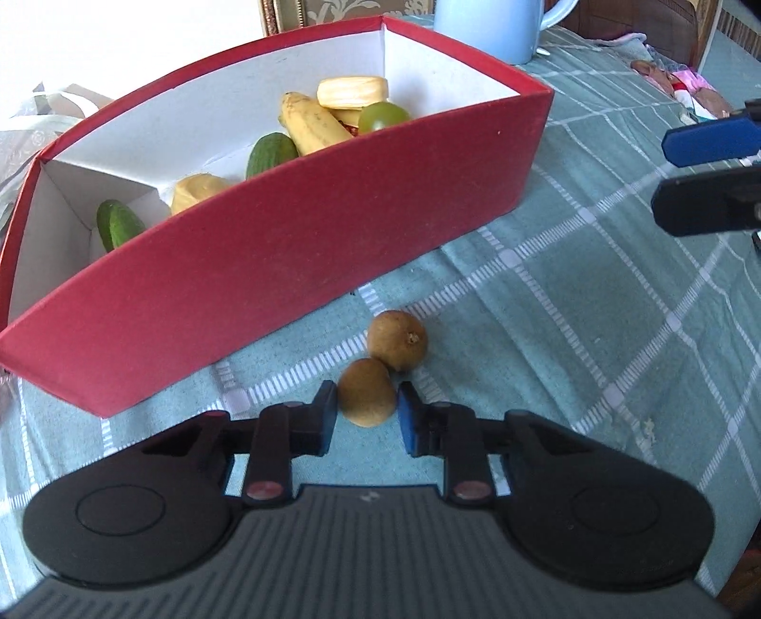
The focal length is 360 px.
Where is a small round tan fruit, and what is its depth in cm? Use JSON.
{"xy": [365, 390], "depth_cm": 14.3}
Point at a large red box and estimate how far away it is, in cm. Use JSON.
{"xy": [104, 332], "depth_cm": 11.6}
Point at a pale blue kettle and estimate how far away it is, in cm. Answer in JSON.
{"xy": [503, 28], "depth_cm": 33.6}
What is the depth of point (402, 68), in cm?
25.4
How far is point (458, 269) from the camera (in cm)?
20.6
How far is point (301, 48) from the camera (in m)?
0.225
